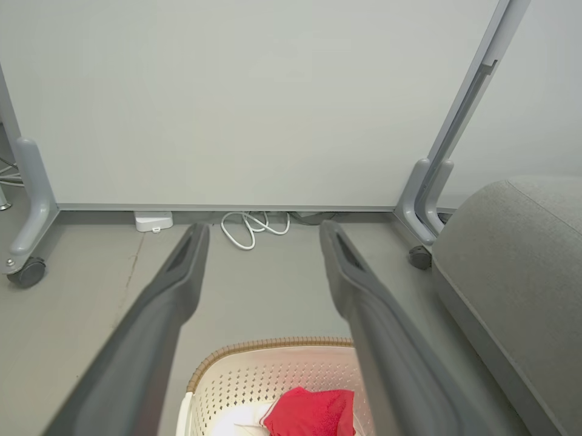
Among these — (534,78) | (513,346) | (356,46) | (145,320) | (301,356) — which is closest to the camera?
(145,320)

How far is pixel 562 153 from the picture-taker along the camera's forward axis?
0.920m

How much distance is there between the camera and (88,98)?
54.3cm

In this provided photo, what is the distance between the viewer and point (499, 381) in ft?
1.739

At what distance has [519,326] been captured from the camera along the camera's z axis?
0.482 metres

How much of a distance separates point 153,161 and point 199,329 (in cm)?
38.2

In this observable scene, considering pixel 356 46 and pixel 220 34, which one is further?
pixel 356 46

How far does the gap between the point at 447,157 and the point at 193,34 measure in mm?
712

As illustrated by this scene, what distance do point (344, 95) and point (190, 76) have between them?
0.334m

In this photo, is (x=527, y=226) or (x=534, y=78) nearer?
(x=527, y=226)

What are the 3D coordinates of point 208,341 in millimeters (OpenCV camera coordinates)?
(-156, 236, 558)

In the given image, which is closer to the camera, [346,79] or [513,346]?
[513,346]

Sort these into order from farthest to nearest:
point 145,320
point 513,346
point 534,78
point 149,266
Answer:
point 534,78 > point 149,266 > point 513,346 > point 145,320

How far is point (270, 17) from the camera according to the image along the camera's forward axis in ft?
1.742

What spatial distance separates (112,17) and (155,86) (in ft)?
0.431

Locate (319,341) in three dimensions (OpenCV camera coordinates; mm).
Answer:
(40, 177, 430)

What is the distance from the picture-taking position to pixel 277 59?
1.904ft

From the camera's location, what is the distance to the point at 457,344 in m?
0.654

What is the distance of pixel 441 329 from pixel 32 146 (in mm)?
971

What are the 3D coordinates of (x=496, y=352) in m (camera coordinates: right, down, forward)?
(0.354, 0.232, 0.523)

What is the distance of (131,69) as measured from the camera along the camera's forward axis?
1.740 feet

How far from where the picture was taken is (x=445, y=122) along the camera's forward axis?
767 millimetres

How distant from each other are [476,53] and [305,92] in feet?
1.312
